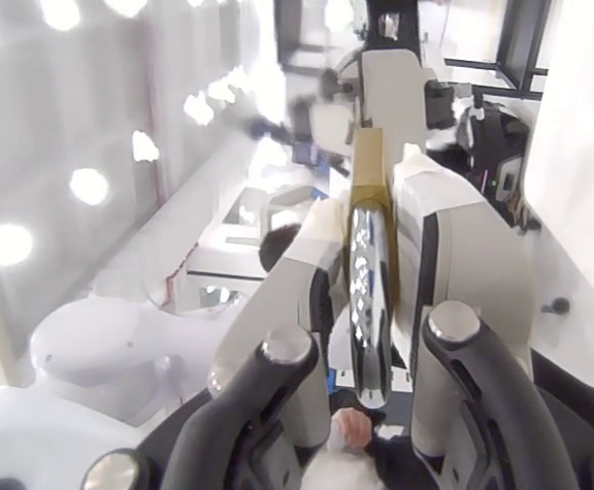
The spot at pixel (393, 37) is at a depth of 0.9ft.
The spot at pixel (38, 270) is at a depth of 15.2ft.
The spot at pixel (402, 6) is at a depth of 0.9ft.
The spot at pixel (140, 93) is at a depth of 17.5ft.
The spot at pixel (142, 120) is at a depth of 17.8ft.
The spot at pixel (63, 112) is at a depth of 15.0ft.
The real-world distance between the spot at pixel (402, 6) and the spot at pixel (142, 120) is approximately 18.2ft.
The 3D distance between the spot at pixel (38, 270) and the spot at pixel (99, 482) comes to 16.6ft.
